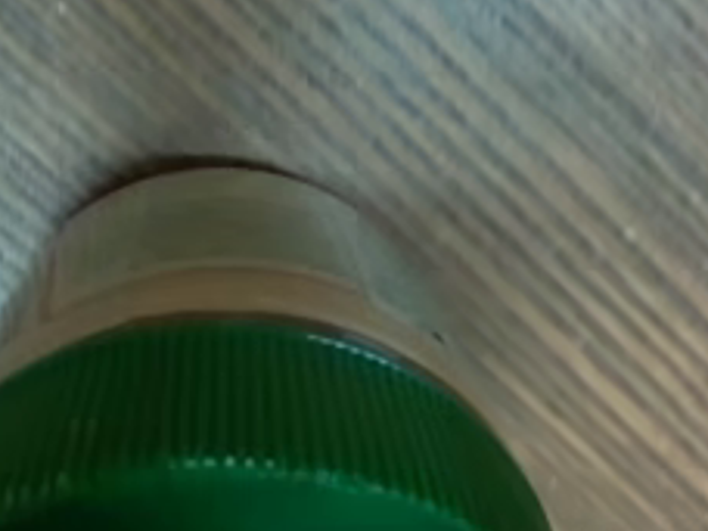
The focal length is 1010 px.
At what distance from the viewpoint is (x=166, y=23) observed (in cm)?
13.9

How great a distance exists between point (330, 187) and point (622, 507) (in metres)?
0.074

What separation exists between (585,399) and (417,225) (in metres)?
0.041

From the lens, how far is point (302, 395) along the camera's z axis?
0.076 metres

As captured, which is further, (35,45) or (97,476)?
(35,45)

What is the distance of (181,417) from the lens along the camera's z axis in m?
0.072

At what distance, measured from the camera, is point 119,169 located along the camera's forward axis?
0.476 ft

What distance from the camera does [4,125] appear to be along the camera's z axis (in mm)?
141

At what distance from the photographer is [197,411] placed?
0.073 metres

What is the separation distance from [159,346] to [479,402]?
0.092m

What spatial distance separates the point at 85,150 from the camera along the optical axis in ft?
0.471

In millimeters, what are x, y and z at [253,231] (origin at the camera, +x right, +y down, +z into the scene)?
(-13, -4, 126)

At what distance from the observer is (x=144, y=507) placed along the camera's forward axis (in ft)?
0.222

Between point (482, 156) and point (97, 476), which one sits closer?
point (97, 476)

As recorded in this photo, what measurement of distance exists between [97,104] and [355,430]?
84mm

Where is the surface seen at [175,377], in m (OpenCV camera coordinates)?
(-0.014, 0.008, 0.076)

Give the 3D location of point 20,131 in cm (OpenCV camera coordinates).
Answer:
(-4.9, -1.9, 14.2)

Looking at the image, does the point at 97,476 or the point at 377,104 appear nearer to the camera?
the point at 97,476

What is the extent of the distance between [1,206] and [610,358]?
97 millimetres

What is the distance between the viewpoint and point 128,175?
5.73 inches

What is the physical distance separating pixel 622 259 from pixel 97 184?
0.264ft
